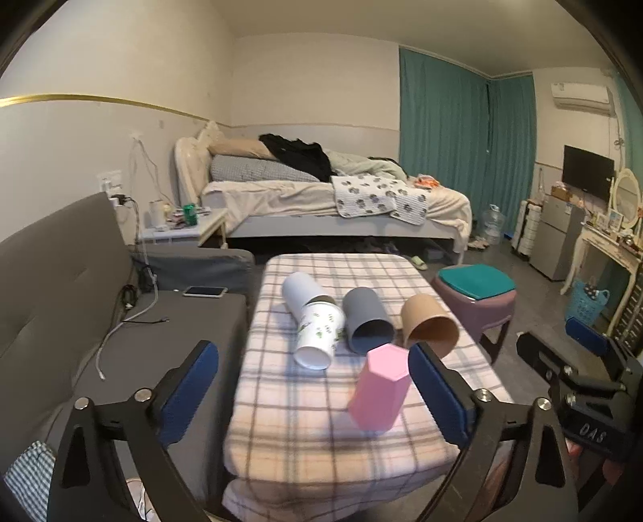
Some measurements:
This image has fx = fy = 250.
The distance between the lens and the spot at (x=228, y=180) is 1.58 metres.
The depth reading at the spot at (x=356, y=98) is 2.42 metres.
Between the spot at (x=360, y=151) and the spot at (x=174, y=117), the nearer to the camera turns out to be the spot at (x=174, y=117).
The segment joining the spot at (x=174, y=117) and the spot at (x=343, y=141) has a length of 2.03 metres.
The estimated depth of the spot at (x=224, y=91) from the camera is 2.04 metres.
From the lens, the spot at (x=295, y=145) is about 1.70 metres away.
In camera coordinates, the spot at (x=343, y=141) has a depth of 2.67 metres.
